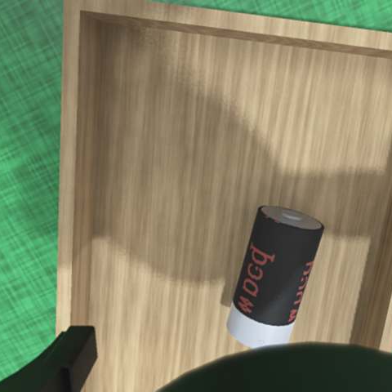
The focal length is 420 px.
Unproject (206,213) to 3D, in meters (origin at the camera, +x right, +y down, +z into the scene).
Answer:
(0.004, 0.007, 0.172)

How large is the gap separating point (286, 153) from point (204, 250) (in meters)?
0.053

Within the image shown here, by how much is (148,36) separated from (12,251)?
0.107 m

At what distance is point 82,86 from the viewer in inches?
5.83

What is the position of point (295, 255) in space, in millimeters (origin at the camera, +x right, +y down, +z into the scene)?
(35, 21, 146)

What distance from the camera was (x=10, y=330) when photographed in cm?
19.7

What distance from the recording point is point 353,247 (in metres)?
0.169

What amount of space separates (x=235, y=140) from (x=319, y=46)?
0.046m

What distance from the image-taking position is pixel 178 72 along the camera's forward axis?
160mm

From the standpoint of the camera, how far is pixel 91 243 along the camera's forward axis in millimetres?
179

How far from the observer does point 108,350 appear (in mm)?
191

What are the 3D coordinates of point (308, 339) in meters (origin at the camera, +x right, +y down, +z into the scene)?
(0.050, 0.063, 0.181)

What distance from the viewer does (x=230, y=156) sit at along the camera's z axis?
6.51 inches

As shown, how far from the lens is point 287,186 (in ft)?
0.544

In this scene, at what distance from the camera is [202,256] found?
17.7cm
